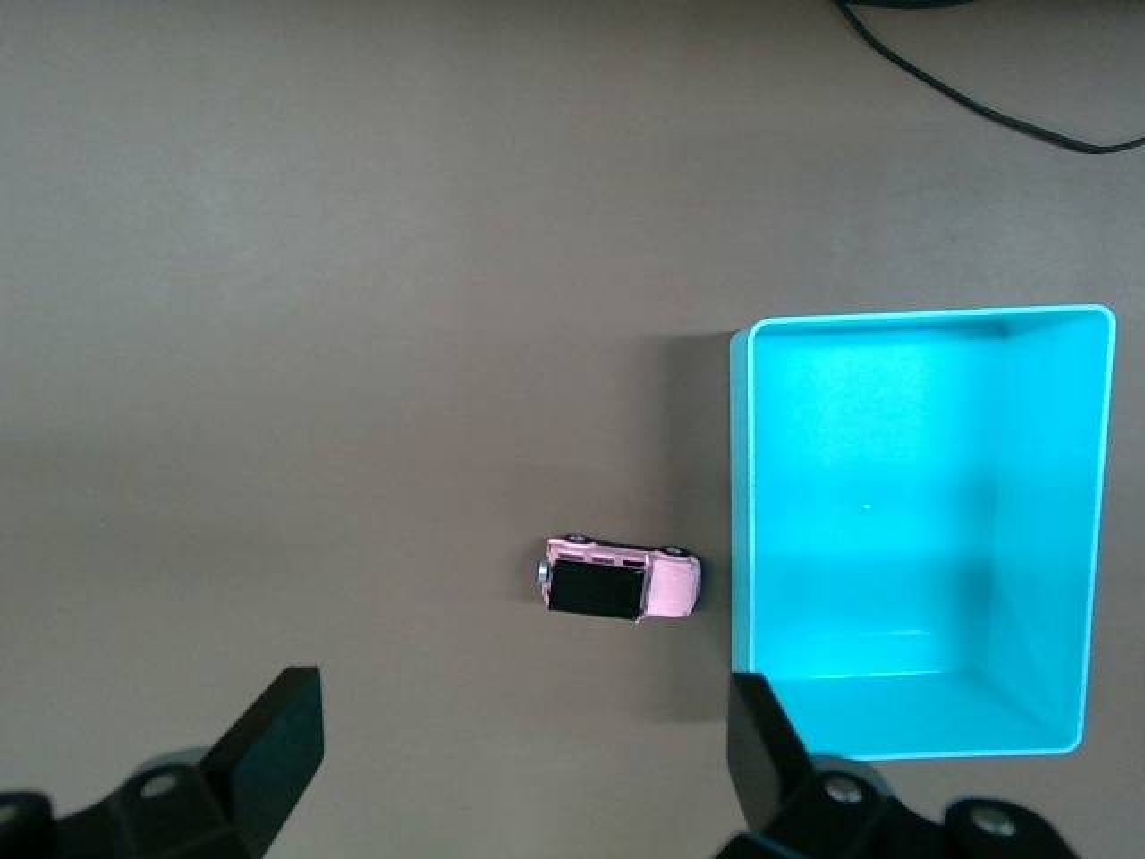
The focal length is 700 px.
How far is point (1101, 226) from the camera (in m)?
0.532
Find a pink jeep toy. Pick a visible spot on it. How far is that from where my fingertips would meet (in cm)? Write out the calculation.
Where the fingertips would meet: pixel (531, 684), depth ≈ 16.4 cm
Pink jeep toy: pixel (585, 577), depth ≈ 52.8 cm
Ahead = object depth - fingertip depth = 52.8 - 16.4 = 36.4 cm
Right of the fingertips ≈ 1.8 cm
Down from the fingertips ≈ 5.1 cm
Total distance = √(ahead² + right² + down²) = √(36.4² + 1.8² + 5.1²) = 36.8 cm
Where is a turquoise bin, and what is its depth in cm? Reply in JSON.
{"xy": [920, 451], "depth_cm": 55.9}
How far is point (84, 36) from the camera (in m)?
0.510
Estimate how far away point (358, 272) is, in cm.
53.7
